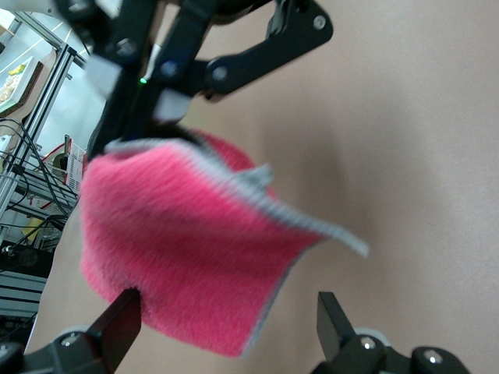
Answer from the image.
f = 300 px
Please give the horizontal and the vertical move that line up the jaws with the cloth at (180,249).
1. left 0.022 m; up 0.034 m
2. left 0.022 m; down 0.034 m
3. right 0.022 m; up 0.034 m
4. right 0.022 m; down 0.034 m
1
